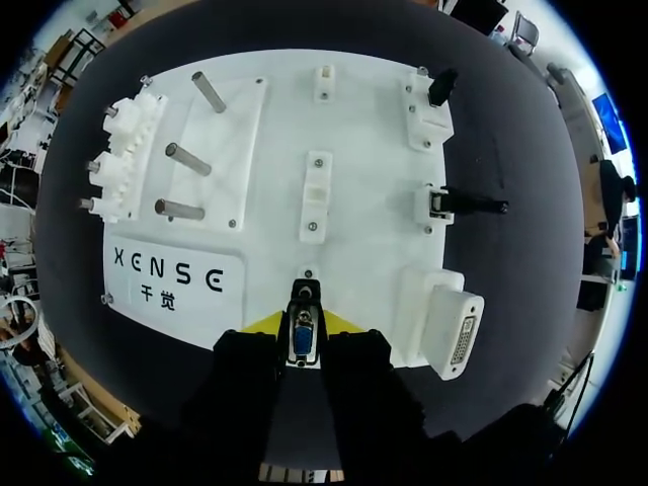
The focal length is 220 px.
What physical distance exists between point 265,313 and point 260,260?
0.117ft

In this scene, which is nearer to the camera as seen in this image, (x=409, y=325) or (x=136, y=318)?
(x=409, y=325)

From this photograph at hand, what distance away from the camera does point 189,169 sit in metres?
0.128

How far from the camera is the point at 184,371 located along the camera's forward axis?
0.139 metres

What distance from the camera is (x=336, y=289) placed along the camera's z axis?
134 mm

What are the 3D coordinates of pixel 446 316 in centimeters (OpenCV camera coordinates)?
(6.5, 3.9, 8.5)

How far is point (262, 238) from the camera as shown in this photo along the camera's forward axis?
0.438 ft

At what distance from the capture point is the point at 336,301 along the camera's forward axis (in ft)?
0.438

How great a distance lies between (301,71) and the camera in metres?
0.133

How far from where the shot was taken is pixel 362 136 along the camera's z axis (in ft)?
0.436

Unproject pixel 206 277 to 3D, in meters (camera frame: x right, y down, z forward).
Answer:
(-0.072, 0.028, 0.132)

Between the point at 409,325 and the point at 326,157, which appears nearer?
the point at 409,325

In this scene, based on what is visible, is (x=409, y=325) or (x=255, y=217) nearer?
(x=409, y=325)

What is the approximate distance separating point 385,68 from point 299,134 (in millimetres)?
103

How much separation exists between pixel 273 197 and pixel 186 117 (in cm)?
10.5

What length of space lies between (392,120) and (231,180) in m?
0.121

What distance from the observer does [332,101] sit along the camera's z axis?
0.133 meters

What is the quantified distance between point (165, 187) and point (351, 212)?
13.8 cm

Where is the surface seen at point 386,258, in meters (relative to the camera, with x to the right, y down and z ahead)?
(0.048, 0.014, 0.133)

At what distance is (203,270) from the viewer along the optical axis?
13.2 centimetres

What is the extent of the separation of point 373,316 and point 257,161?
0.424ft
